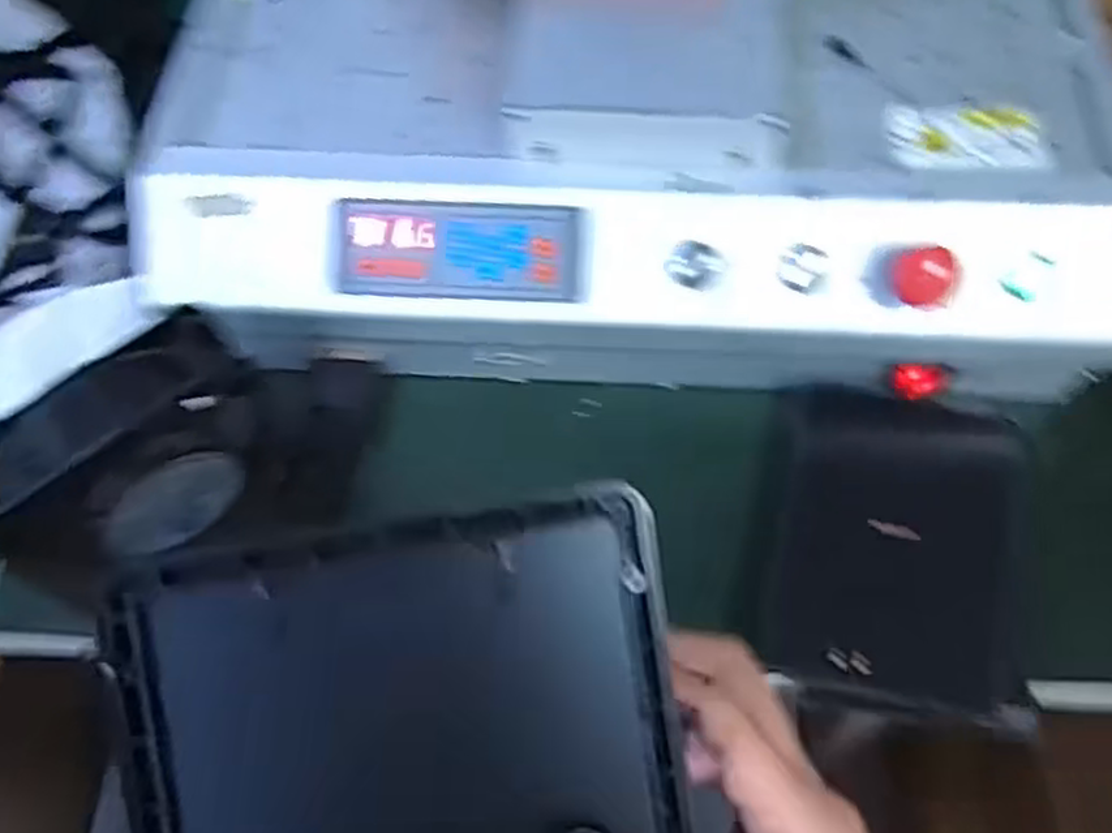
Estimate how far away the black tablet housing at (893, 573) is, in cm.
43.9
